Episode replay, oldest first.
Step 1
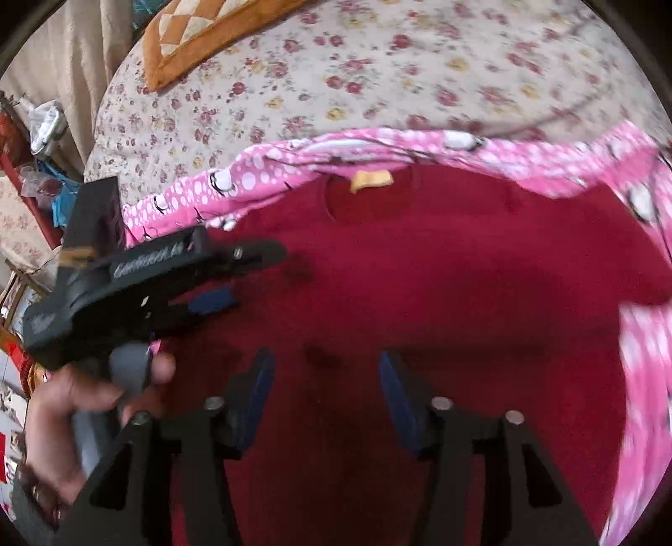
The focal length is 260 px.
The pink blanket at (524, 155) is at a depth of 7.9 in.
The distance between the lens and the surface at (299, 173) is 12.0 in.
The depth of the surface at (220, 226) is 13.9 in.
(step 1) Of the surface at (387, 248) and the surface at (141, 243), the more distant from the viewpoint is the surface at (387, 248).
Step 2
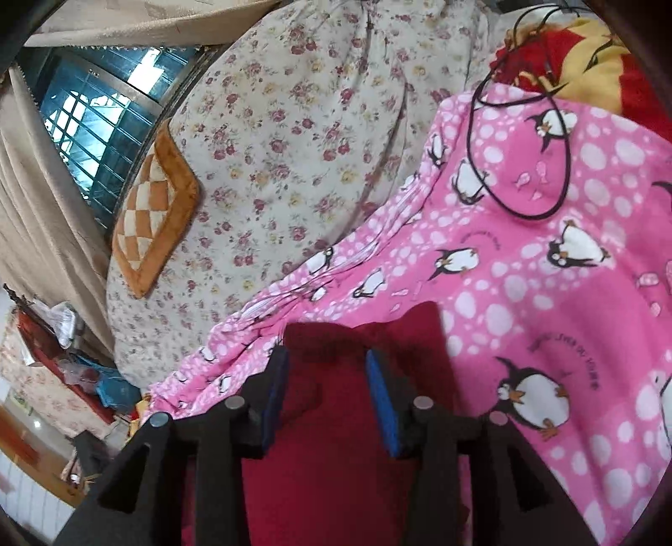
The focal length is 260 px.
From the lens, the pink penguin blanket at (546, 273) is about 4.8 in away.
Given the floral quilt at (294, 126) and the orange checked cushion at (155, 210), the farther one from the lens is the orange checked cushion.
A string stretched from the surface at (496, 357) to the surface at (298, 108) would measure 18.1 in.
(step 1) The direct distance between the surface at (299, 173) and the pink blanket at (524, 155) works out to 11.2 in.
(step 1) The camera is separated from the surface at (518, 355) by 4.2 in.
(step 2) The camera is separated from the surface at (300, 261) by 15.6 in.
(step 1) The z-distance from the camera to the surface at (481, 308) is 5.3 in.
